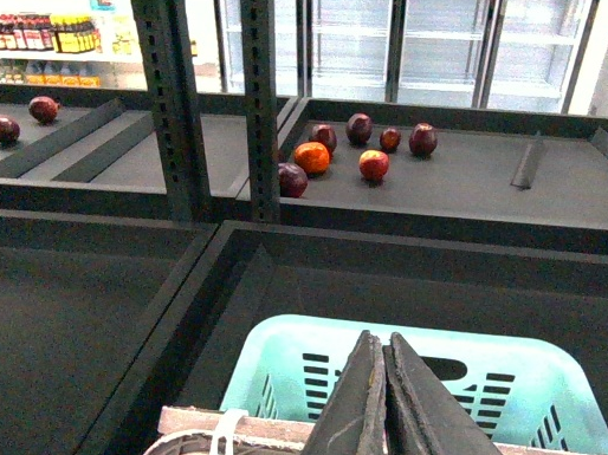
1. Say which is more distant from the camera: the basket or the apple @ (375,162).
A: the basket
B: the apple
B
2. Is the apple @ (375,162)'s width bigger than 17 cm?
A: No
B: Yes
A
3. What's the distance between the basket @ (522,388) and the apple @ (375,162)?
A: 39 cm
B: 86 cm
B
